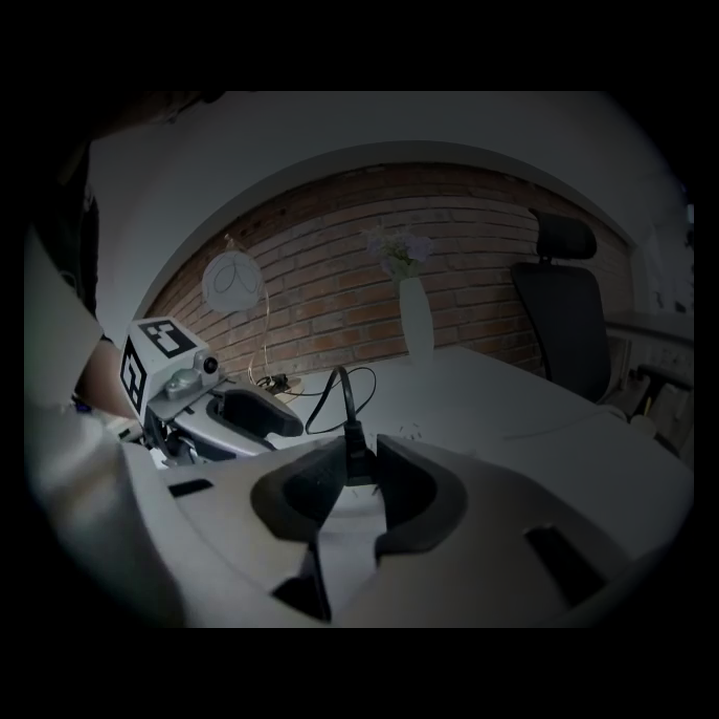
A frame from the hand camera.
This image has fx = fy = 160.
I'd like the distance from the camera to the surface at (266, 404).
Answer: 16 centimetres
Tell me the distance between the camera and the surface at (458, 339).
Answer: 49 centimetres
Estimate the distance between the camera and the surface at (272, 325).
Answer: 54 centimetres
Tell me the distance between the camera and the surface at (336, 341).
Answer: 53 centimetres
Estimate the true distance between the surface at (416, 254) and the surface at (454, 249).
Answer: 28 centimetres
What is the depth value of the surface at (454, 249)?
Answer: 42 centimetres
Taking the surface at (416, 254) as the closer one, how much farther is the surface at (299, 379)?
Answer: 13 centimetres
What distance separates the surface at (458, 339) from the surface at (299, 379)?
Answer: 52 centimetres
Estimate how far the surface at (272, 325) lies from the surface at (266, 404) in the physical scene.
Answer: 48 centimetres
